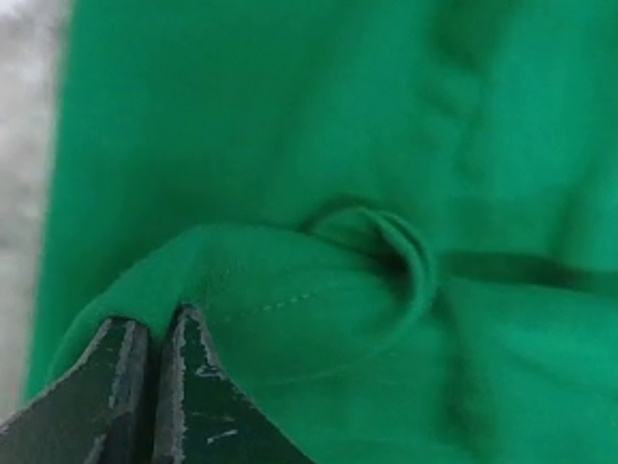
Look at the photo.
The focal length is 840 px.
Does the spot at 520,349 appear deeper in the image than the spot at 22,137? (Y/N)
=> Y
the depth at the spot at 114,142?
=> Approximately 174 mm
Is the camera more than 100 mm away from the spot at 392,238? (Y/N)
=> Y
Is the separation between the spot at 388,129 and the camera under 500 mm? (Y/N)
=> Y
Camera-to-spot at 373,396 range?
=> Approximately 209 mm
